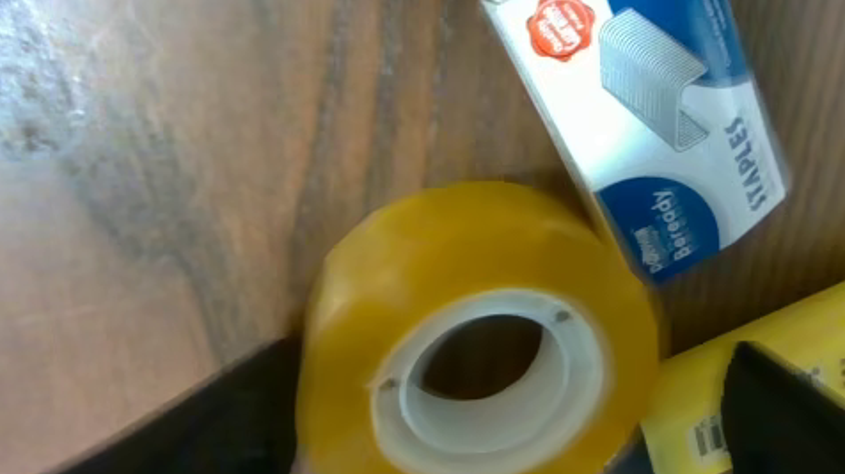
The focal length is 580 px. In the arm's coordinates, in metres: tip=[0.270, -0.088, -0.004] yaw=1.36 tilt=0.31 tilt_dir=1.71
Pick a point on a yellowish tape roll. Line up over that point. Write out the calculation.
Yellowish tape roll: at (474, 252)
Going straight down, the gripper lands at: (487, 336)
Offset right in the image ≈ -0.006 m
Offset up in the image ≈ 0.026 m
Image right, in the arm's axes = (cos(yaw), sin(yaw)) = (cos(1.36), sin(1.36)) = (0.209, 0.978)
Image up, in the arm's axes = (-sin(yaw), cos(yaw)) = (-0.978, 0.209)
Move = offset right × image right + offset up × image up = -0.006 × (0.209, 0.978) + 0.026 × (-0.978, 0.209) = (-0.027, 0.000) m
Goal = tip + move = (0.270, -0.088) + (-0.027, 0.000) = (0.243, -0.088) m
Length of the move = √((-0.027)² + 0.000²) = 0.027 m
Lined up before moving (within 0.02 m)? 0.027 ≥ 0.02, so no
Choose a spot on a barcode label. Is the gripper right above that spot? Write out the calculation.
Barcode label: at (707, 435)
Going straight down, the gripper lands at: (487, 336)
Offset right in the image ≈ 0.038 m
Offset up in the image ≈ -0.019 m
Image right, in the arm's axes = (cos(yaw), sin(yaw)) = (cos(1.36), sin(1.36)) = (0.209, 0.978)
Image up, in the arm's axes = (-sin(yaw), cos(yaw)) = (-0.978, 0.209)
Move = offset right × image right + offset up × image up = 0.038 × (0.209, 0.978) + (-0.019) × (-0.978, 0.209) = (0.027, 0.033) m
Goal = tip + move = (0.270, -0.088) + (0.027, 0.033) = (0.297, -0.055) m
Length of the move = √(0.027² + 0.033²) = 0.043 m
Lined up (within 0.02 m)? 0.043 ≥ 0.02, so no
